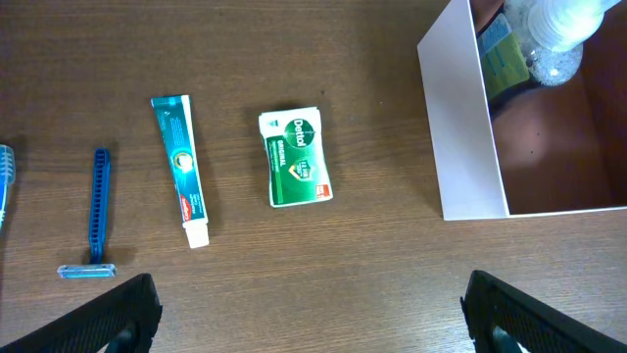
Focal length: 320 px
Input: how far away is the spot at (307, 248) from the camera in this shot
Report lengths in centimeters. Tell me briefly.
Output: From where the picture was taken, the spot at (307, 248) is about 29.9 cm away.
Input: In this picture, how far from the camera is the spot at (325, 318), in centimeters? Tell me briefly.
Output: The depth of the spot at (325, 318) is 29.1 cm.
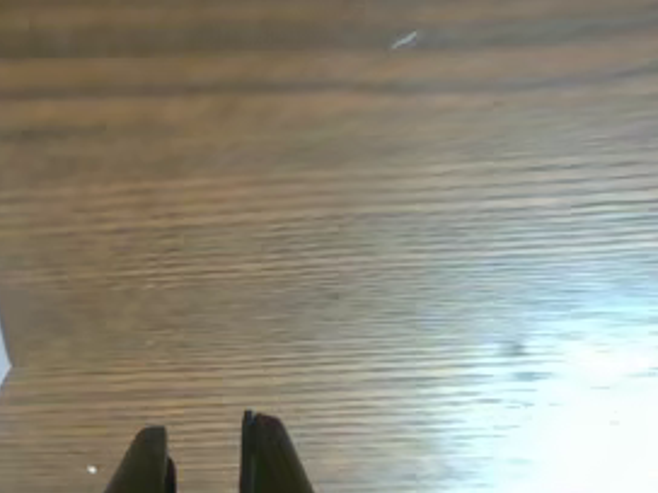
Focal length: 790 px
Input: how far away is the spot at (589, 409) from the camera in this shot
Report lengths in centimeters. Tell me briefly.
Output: From where the picture was taken, the spot at (589, 409) is about 21.4 cm away.
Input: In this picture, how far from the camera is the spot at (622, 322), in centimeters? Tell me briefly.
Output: The depth of the spot at (622, 322) is 20.7 cm.
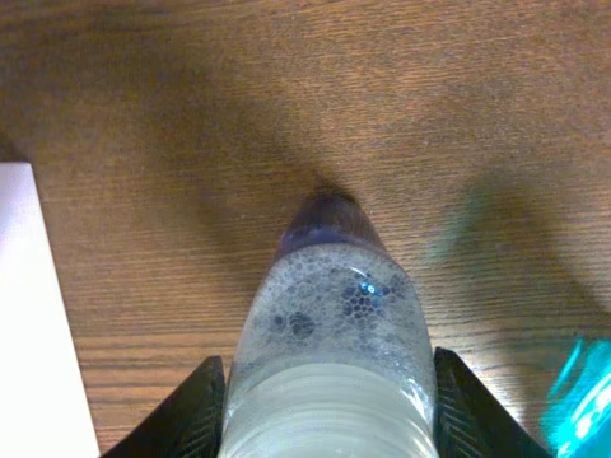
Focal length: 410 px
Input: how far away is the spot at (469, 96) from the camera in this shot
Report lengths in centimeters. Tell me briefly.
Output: From where the picture was taken, the spot at (469, 96) is about 17.2 cm away.
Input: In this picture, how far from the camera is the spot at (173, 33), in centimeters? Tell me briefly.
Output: The depth of the spot at (173, 33) is 17.3 cm.
